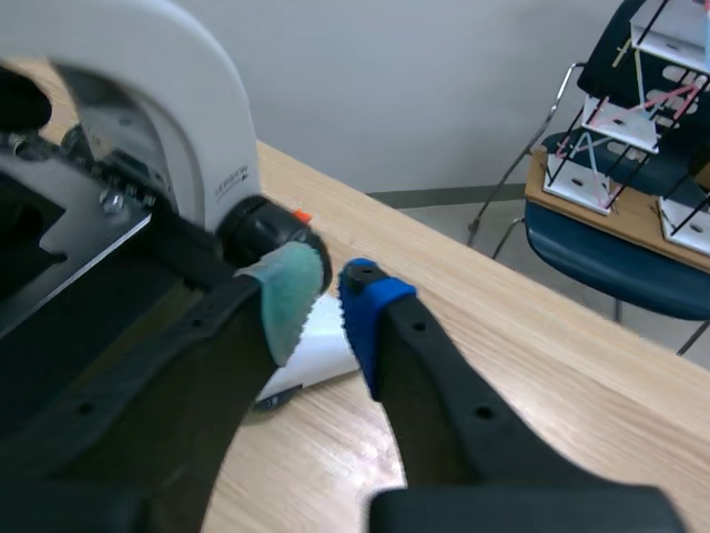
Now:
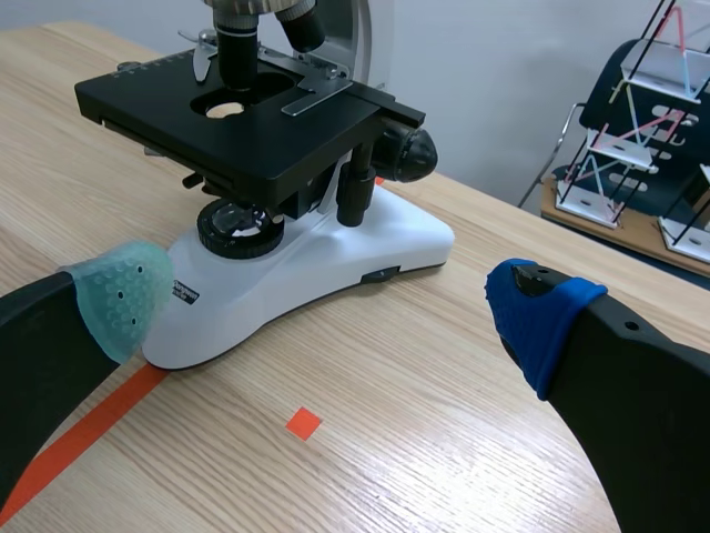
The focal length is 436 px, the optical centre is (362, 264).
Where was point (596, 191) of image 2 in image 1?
[590, 168]
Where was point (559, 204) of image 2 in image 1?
[547, 187]
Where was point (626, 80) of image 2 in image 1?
[634, 44]
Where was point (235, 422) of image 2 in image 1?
out of view
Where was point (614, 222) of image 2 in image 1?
[607, 208]
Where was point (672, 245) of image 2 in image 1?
[671, 235]
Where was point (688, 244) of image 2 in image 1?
[688, 233]
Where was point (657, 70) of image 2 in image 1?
[674, 31]
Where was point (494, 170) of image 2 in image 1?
[481, 134]
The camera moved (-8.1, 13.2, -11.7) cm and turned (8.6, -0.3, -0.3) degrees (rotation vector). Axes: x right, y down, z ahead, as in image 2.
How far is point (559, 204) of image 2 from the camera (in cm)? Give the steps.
Same point in image 1: (547, 187)
Lens distortion: small
Without the rotation = (547, 187) rotated by (-8.6, 0.3, 0.3) degrees = (547, 254)
Parallax in y = 254 - 204 = 50 px
Pixels from centre = 254 - 264 = -10 px
Depth = (focal length * move down - pixels from centre * move ahead) / parallax = (436 * 13.2 - (-10) * (-11.7)) / 50 = (5755.2 - 117) / 50 = 5638.2 / 50 = 112.8 cm
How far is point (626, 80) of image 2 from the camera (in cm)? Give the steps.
Same point in image 1: (634, 44)
Lens distortion: small
Without the rotation = (634, 44) rotated by (-8.6, 0.3, 0.3) degrees = (622, 122)
Parallax in y = 122 - 80 = 42 px
Pixels from centre = 122 - 264 = -142 px
Depth = (focal length * move down - pixels from centre * move ahead) / parallax = (436 * 13.2 - (-142) * (-11.7)) / 42 = (5755.2 - 1661.4) / 42 = 4093.8 / 42 = 97.5 cm
